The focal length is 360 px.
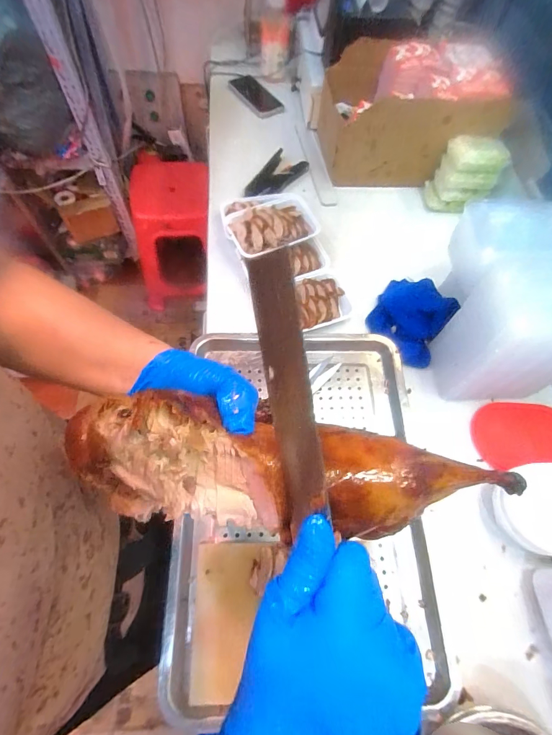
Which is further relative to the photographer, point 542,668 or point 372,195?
point 372,195

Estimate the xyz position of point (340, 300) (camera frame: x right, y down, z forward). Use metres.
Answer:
(0.119, -0.124, 0.669)

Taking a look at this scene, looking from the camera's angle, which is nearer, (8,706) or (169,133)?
(8,706)

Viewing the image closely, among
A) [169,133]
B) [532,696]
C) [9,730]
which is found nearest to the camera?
[9,730]

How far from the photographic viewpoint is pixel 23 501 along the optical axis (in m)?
0.206

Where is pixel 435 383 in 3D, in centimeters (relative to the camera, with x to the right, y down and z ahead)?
(27.6, 2.8, 62.3)

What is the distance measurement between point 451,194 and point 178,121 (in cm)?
117.5

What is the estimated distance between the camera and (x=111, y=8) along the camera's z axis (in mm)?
1121

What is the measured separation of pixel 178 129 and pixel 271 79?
595mm

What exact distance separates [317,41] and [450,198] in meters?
0.493

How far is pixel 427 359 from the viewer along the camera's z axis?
0.629m

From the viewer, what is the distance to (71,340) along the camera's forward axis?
0.977 feet

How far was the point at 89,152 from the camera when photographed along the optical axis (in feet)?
3.956

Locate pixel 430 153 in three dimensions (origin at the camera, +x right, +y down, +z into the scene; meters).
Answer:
(0.320, -0.443, 0.745)

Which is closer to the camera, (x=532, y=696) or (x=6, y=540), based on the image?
(x=6, y=540)

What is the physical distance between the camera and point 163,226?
1230mm

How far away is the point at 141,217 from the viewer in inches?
47.71

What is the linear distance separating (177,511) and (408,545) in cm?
39.5

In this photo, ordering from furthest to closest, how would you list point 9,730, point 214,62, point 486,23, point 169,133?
point 169,133, point 214,62, point 486,23, point 9,730

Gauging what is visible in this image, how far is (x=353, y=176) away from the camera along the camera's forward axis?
804mm

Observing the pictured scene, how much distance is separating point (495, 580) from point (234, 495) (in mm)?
492

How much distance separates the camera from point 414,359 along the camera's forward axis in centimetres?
63.5

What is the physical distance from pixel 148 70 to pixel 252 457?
1573 millimetres
